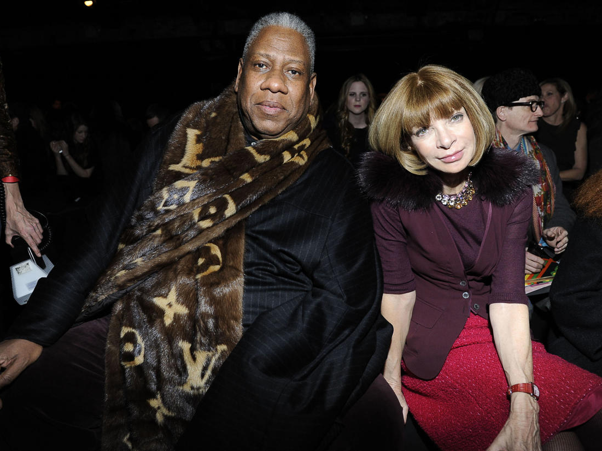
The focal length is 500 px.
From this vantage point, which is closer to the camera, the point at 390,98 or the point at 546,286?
the point at 390,98

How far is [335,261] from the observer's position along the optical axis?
1759mm

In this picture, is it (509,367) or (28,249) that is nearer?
(509,367)

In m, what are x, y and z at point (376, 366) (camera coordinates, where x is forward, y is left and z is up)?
(1.74, -0.26, -0.49)

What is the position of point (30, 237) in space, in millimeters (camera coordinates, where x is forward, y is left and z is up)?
(2223, 1213, -53)

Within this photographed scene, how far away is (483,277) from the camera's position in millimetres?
2013

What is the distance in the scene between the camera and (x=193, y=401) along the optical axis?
5.47 feet

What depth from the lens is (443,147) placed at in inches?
71.5

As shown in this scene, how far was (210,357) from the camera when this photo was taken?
66.7 inches

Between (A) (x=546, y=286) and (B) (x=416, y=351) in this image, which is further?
(A) (x=546, y=286)

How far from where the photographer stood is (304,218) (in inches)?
71.7

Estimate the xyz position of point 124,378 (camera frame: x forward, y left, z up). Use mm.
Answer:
(1714, 610, -528)

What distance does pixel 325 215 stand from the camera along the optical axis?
1.82m

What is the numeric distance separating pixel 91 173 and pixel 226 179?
457 centimetres

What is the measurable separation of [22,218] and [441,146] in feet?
6.09

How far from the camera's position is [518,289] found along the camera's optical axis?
1.87m

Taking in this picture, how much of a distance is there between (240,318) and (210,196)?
0.45 meters

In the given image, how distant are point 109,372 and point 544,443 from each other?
1.49m

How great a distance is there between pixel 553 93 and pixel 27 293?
487 centimetres

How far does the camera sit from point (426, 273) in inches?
78.3

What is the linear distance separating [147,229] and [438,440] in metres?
1.33
